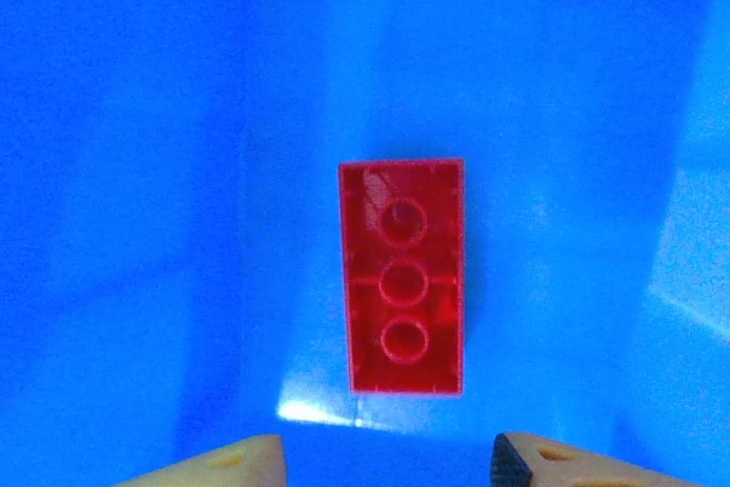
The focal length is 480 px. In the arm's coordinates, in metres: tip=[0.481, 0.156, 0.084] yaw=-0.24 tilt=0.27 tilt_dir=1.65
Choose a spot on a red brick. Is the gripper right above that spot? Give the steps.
Red brick: pixel (402, 278)
Spot straight below the gripper: (401, 372)
Gap right in the picture ≈ 0.001 m
Gap up in the picture ≈ 0.027 m
Picture right, in the arm's axes = (cos(yaw), sin(yaw)) = (cos(-0.24), sin(-0.24)) = (0.971, -0.238)
Picture up, in the arm's axes = (-sin(yaw), cos(yaw)) = (0.238, 0.971)
Move = gap right × picture right + gap up × picture up = 0.001 × (0.971, -0.238) + 0.027 × (0.238, 0.971) = (0.007, 0.026) m
Goal = tip + move = (0.481, 0.156) + (0.007, 0.026) = (0.488, 0.182) m
Distance to move = √(0.007² + 0.026²) = 0.027 m
Lined up (within 0.02 m)? 0.027 ≥ 0.02, so no
